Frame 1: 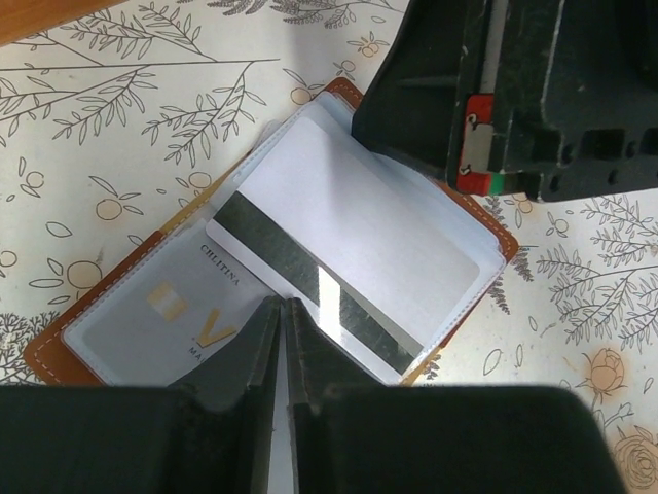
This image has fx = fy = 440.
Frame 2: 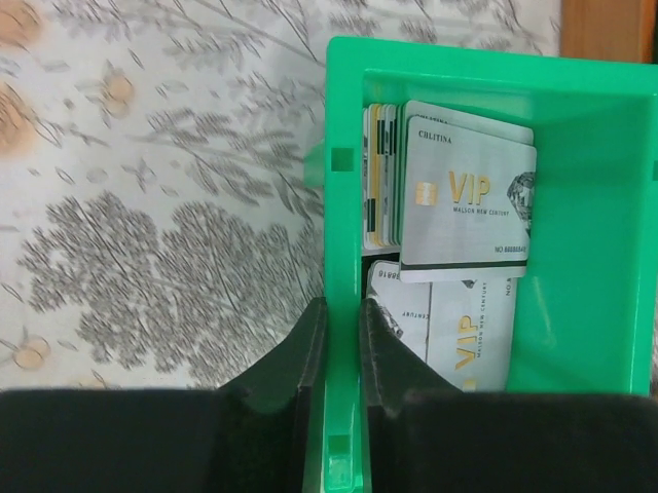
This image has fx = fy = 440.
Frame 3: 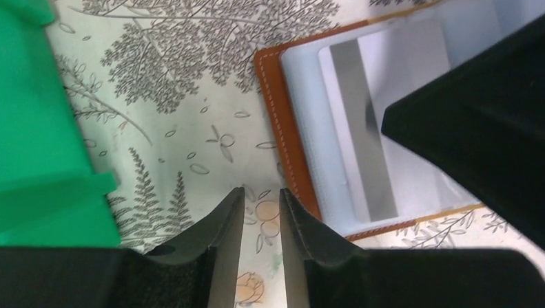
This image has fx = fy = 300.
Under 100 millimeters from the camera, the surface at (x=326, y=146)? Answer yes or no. no
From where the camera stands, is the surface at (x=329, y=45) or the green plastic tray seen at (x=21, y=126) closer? the green plastic tray seen at (x=21, y=126)
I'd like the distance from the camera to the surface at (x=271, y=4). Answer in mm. roughly 147 millimeters
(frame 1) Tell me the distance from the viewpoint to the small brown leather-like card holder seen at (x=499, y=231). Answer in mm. roughly 195 millimeters
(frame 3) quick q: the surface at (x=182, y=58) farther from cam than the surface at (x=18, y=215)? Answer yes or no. yes
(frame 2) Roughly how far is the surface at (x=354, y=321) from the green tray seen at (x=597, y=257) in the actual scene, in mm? roughly 105 millimeters
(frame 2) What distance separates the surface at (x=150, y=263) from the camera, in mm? roughly 197 millimeters
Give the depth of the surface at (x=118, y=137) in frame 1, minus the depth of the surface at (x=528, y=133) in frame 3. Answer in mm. 79 millimeters
